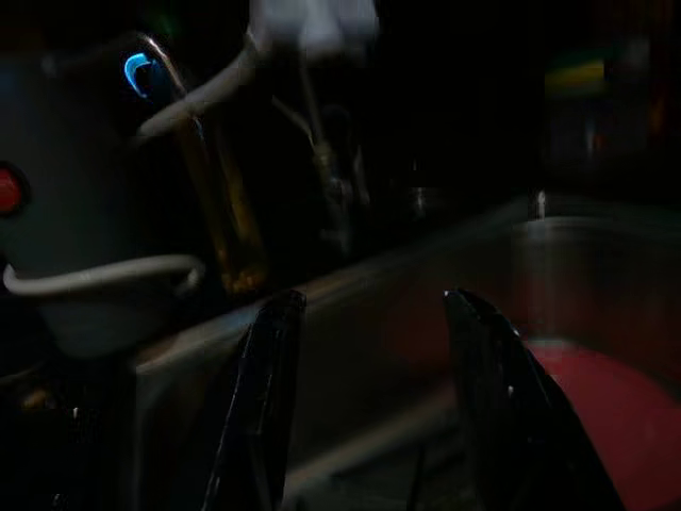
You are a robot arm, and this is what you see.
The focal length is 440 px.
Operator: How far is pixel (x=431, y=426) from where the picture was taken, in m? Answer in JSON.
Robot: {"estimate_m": 0.50}
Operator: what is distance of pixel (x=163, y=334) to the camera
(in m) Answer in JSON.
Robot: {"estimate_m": 0.40}
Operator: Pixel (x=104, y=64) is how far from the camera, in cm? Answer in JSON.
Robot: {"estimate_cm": 31}
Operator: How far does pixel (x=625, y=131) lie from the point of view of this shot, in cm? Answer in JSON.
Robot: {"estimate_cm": 57}
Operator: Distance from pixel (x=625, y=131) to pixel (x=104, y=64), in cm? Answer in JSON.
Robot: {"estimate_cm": 60}
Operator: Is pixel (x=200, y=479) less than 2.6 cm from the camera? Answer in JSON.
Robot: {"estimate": false}
